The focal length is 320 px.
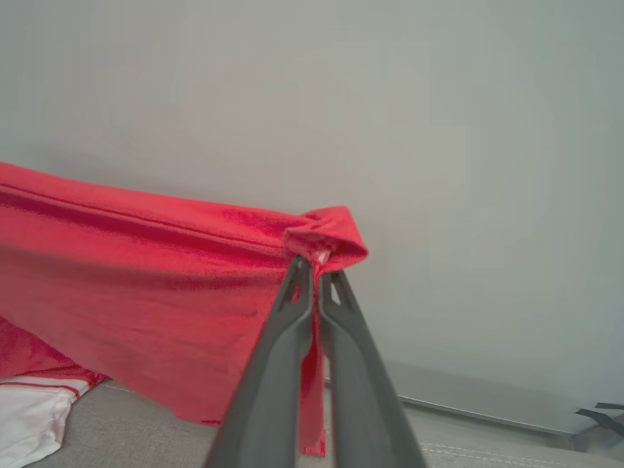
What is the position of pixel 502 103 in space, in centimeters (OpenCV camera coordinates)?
(12.9, -8.8, 21.6)

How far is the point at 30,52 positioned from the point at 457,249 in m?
0.402

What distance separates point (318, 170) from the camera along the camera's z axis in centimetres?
27.2

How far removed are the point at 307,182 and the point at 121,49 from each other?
172mm

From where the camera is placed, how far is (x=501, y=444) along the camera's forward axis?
303mm

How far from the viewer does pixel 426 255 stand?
1.046 feet

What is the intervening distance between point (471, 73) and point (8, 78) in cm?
36.8

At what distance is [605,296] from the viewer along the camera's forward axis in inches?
12.95

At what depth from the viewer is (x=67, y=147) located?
29.5cm

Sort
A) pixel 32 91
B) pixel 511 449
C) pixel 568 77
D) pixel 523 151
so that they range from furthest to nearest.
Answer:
1. pixel 511 449
2. pixel 32 91
3. pixel 523 151
4. pixel 568 77

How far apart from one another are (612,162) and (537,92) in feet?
0.273

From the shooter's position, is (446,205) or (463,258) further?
(463,258)

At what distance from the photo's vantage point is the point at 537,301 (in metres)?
0.349

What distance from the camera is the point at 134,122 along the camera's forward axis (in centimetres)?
26.7

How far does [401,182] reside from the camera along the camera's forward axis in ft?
0.878

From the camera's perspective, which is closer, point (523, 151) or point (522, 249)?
point (523, 151)

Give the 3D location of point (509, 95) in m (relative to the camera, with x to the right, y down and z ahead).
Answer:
(0.131, -0.092, 0.213)
